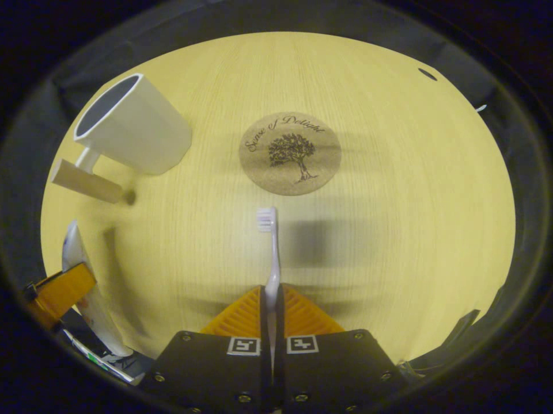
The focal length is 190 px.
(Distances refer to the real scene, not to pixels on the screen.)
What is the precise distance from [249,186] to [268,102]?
117 millimetres

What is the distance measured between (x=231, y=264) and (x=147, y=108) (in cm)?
15.8

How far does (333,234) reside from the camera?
0.479 feet

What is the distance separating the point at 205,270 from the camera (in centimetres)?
14.7

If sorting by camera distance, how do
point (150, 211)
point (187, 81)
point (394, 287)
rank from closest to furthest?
point (394, 287), point (150, 211), point (187, 81)

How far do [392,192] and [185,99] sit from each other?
284mm

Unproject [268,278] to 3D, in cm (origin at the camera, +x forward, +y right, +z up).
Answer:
(14.3, -0.6, -6.7)

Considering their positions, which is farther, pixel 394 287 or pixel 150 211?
pixel 150 211

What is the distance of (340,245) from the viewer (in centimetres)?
14.4

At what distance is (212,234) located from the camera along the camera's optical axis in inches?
6.03

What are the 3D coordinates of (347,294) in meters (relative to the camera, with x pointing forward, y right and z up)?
(0.135, 0.061, -0.085)

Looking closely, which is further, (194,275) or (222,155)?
(222,155)

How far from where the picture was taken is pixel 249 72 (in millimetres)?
197

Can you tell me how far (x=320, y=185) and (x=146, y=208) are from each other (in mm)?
179

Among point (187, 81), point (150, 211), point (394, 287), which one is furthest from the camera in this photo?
point (187, 81)

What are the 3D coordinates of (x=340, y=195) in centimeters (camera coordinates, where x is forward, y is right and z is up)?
(15.2, 5.5, 1.2)

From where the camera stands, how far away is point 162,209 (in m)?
0.162

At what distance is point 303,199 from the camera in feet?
0.504

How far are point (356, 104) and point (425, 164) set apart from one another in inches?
4.30

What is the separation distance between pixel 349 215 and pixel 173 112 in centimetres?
18.8

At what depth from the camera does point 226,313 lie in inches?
3.77

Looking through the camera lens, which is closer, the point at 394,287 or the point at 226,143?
the point at 394,287

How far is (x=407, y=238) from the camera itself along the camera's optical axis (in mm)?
139
